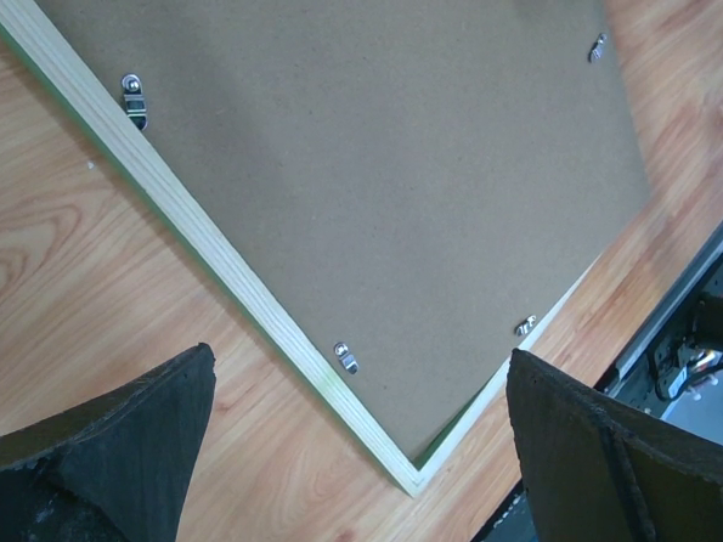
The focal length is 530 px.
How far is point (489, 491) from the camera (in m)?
0.45
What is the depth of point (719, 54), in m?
0.55
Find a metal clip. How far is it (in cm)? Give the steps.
Location: (133, 102)
Opposite edges: (128, 74), (139, 129)
Apparent size = √((139 − 128)² + (129 − 74)²) = 56 px
Actual size ≈ 2.3 cm
Depth = focal length × actual size ÷ apparent size = 530 × 2.3 ÷ 56 = 21.8 cm
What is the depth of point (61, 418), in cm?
9.2
